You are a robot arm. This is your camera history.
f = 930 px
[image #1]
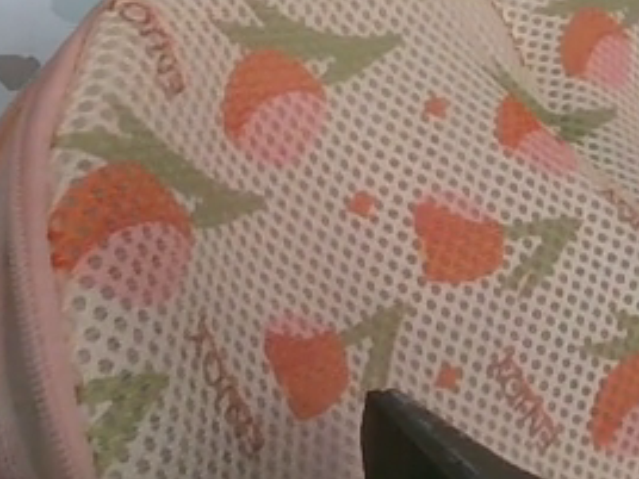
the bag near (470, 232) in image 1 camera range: 19.0 centimetres
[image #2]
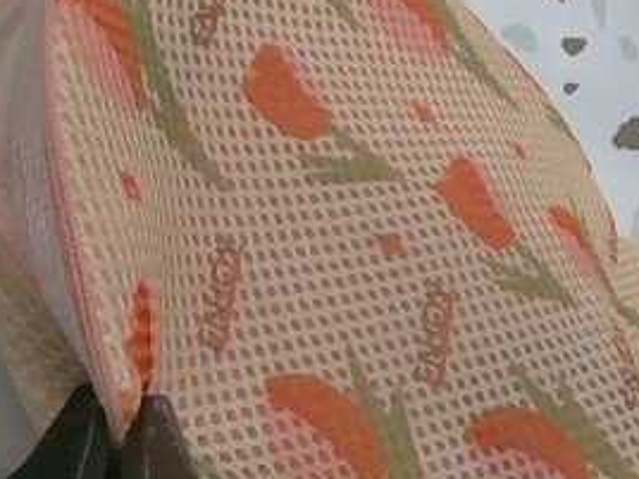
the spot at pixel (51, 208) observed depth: 13.5 centimetres
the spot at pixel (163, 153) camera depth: 16.4 centimetres
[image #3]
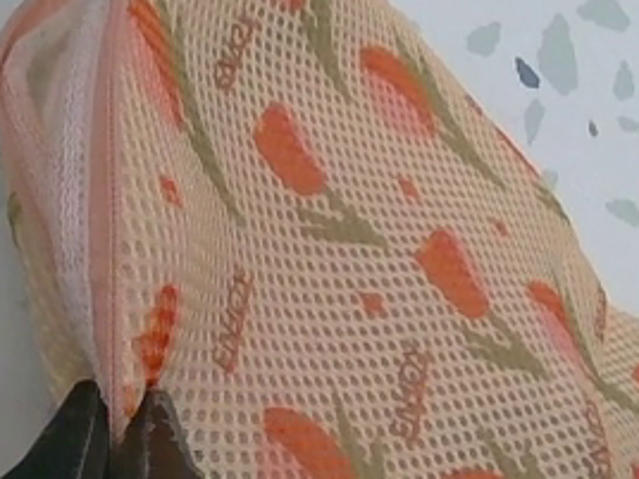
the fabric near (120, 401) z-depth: 12.7 centimetres
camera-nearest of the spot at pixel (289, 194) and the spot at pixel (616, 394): the spot at pixel (289, 194)
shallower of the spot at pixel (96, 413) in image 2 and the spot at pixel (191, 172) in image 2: the spot at pixel (96, 413) in image 2
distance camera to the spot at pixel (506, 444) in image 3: 20.2 centimetres
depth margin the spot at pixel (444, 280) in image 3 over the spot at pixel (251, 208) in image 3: 2.8 centimetres
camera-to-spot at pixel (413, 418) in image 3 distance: 18.9 centimetres
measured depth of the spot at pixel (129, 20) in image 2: 16.2 centimetres
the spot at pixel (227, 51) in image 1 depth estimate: 16.7 centimetres
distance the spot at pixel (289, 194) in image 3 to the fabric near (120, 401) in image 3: 7.4 centimetres
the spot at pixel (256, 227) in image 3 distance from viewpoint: 18.1 centimetres
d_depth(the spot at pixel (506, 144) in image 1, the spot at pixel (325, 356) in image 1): 4.0 centimetres
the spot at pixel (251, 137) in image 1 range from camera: 16.6 centimetres
